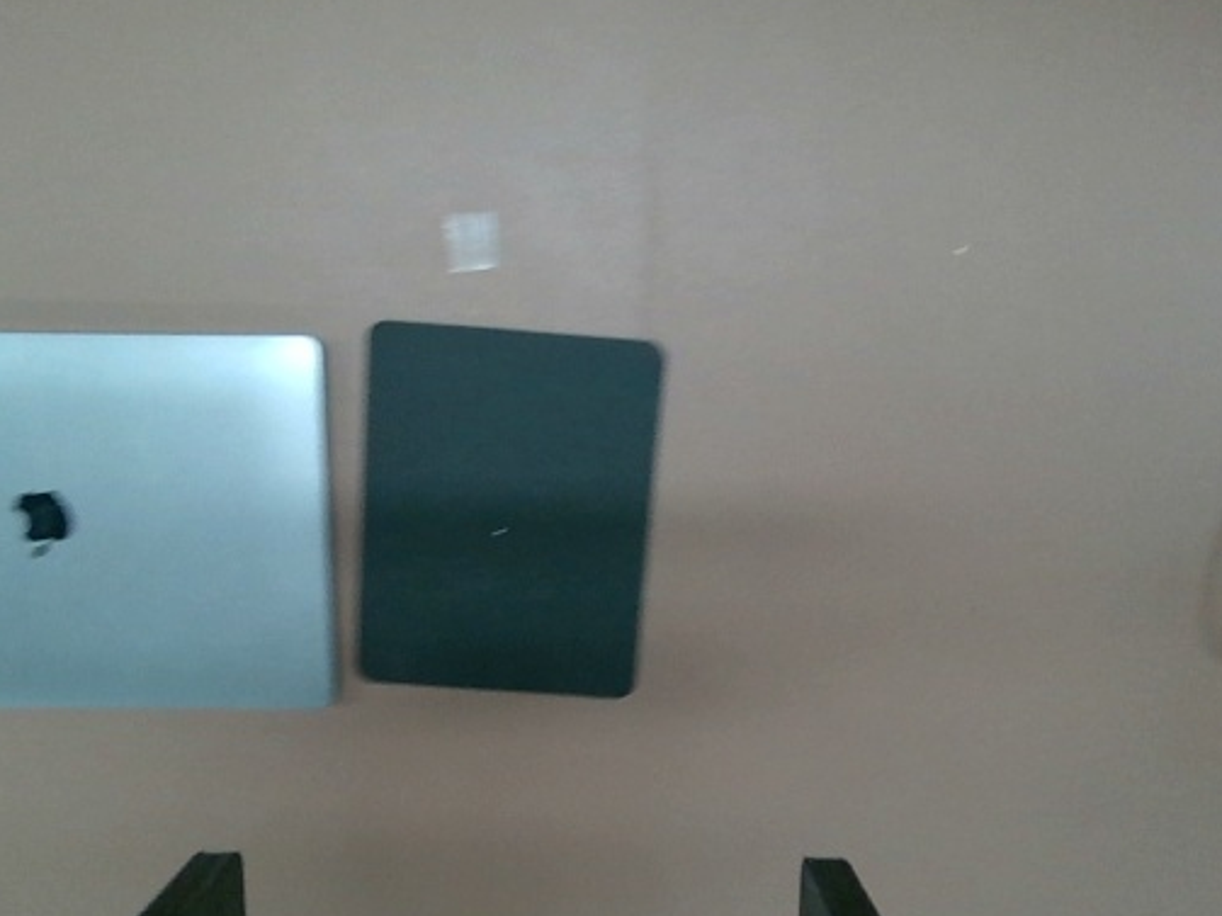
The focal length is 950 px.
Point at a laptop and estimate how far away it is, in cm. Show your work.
Location: (49, 518)
Edges: (68, 334), (68, 705)
Apparent span = 705 - 334 = 371 px
Actual span ~ 21.0 cm
Distance = focal length * actual span / apparent span = 950 * 21.0 / 371 = 53.8 cm
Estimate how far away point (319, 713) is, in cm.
55.0
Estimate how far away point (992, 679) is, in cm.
55.9
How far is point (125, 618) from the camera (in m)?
0.525
